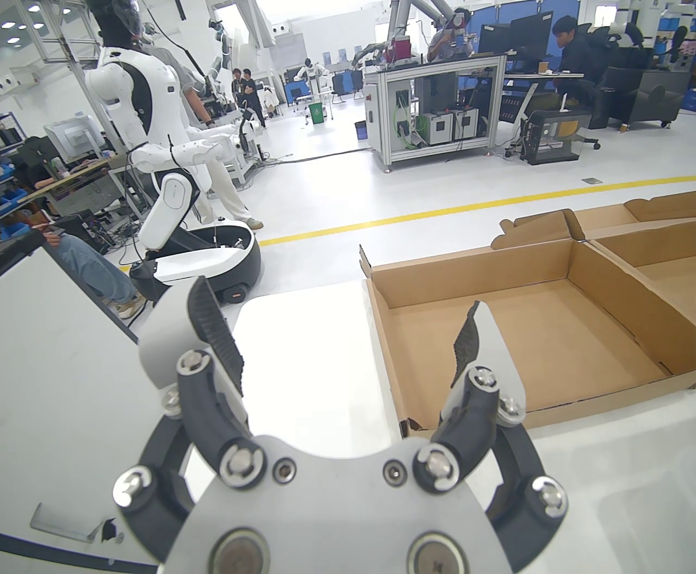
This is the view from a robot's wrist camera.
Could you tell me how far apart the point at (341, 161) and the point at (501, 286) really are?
It comes to 3452 mm.
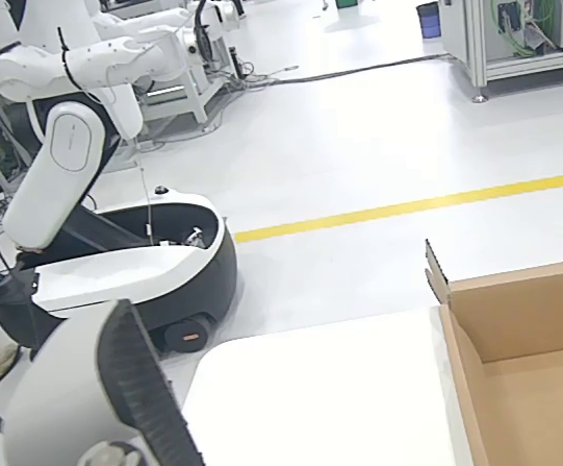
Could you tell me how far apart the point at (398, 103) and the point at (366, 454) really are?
It comes to 3023 mm.
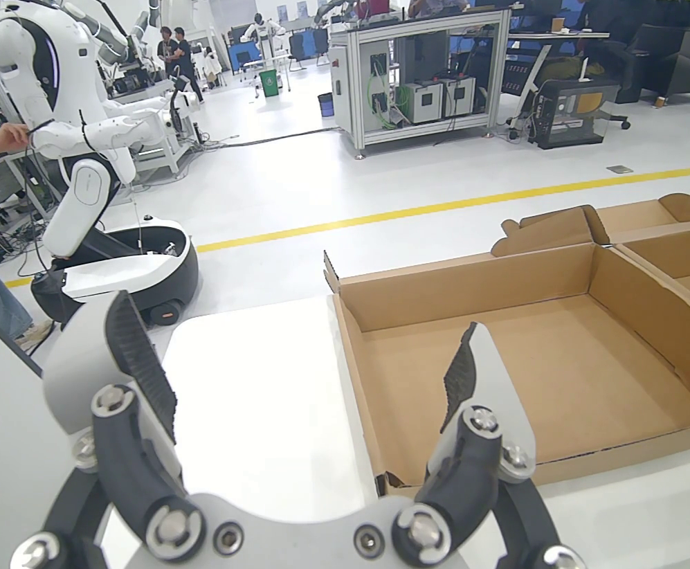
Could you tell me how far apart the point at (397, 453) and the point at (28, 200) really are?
It comes to 4286 mm.
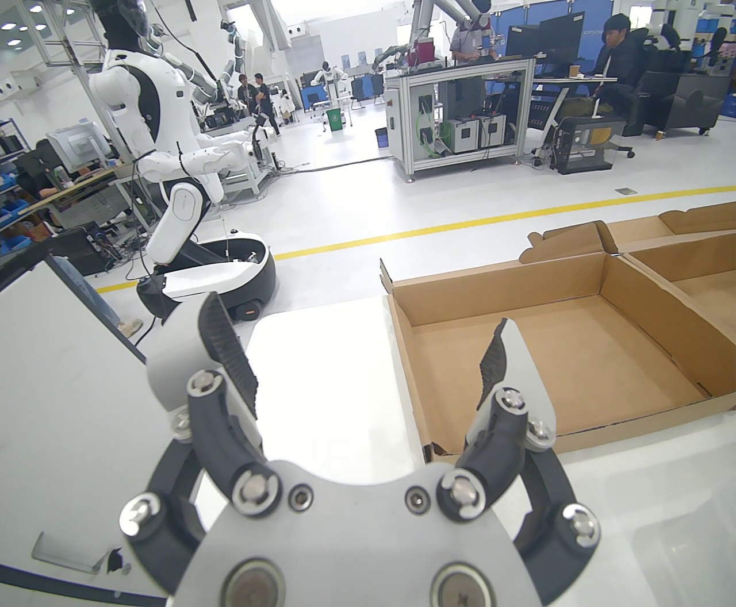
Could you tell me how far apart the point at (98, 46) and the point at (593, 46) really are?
It comes to 5388 mm.
